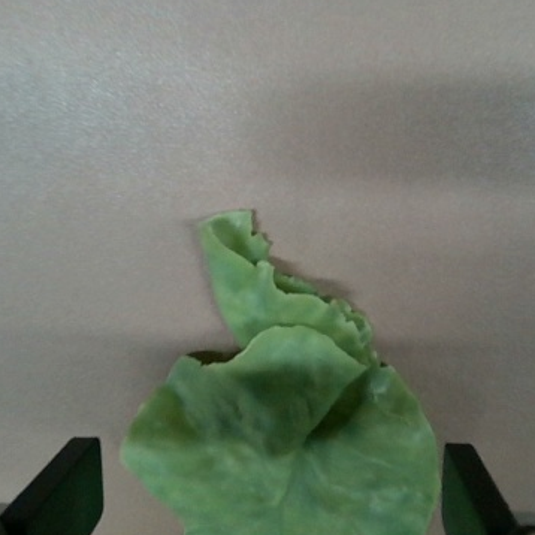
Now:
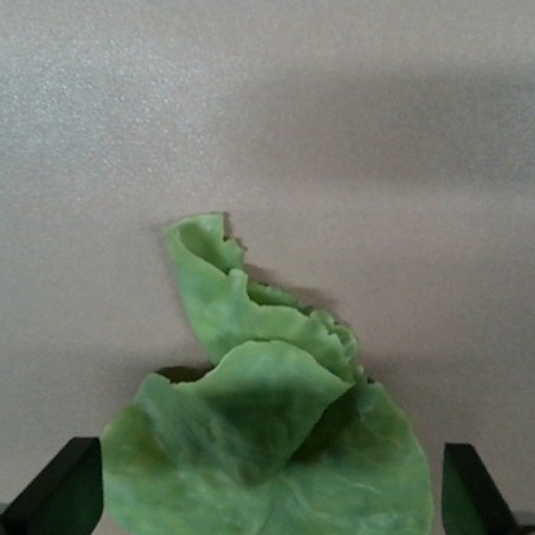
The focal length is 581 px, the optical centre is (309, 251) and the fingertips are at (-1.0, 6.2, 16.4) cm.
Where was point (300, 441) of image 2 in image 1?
[319, 418]
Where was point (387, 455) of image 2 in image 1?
[398, 431]
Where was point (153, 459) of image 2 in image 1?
[184, 434]
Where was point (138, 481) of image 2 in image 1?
[170, 455]
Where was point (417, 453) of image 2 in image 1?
[426, 430]
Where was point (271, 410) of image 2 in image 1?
[294, 388]
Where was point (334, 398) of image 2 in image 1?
[351, 379]
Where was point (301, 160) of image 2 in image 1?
[322, 162]
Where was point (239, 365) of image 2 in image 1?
[265, 348]
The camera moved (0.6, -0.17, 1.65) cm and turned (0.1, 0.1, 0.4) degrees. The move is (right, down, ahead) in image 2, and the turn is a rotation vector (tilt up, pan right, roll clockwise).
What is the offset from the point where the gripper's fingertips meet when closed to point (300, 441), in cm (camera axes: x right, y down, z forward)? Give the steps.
Match in image 1: (319, 418)
Lens distortion: small
Without the rotation = (319, 418) rotated by (-0.1, -0.1, -0.4) degrees = (319, 419)
Shift in y = 419 − 441 = -22 px
Pixels from centre = 419 − 251 = 168 px
Depth = (focal length × move down − pixels from centre × move ahead) / shift = (581 × (-0.17) − 168 × 1.65) / (-22) = (-98.77 − 277.2) / (-22) = -375.97 / (-22) = 17.1 cm
Right of the camera = (x − centre x) × depth / focal length = (300 − 309) × 17.1 / 581 = -0.3 cm
Down from the camera = (y − centre y) × depth / focal length = (441 − 251) × 17.1 / 581 = 5.6 cm
From the fingertips = (right, down, depth) − fingertips = (-0.3, 5.6, 17.1) − (-1.0, 6.2, 16.4) = (0.7, -0.6, 0.7) cm
Between the fingers? maybe
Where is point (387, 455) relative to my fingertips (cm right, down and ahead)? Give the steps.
Match in image 1: (398, 431)
Lens distortion: small
Without the rotation = (398, 431) rotated by (-0.1, -0.1, -0.4) degrees = (398, 431)
Shift in y = 431 − 455 = -24 px
Pixels from centre = 431 − 251 = 180 px
Depth = (focal length × move down − pixels from centre × move ahead) / shift = (581 × (-0.17) − 180 × 1.65) / (-24) = (-98.77 − 297) / (-24) = -395.77 / (-24) = 16.5 cm
Right of the camera = (x − centre x) × depth / focal length = (387 − 309) × 16.5 / 581 = 2.2 cm
Down from the camera = (y − centre y) × depth / focal length = (455 − 251) × 16.5 / 581 = 5.8 cm
From the fingertips = (right, down, depth) − fingertips = (2.2, 5.8, 16.5) − (-1.0, 6.2, 16.4) = (3.2, -0.4, 0.1) cm
Between the fingers? maybe
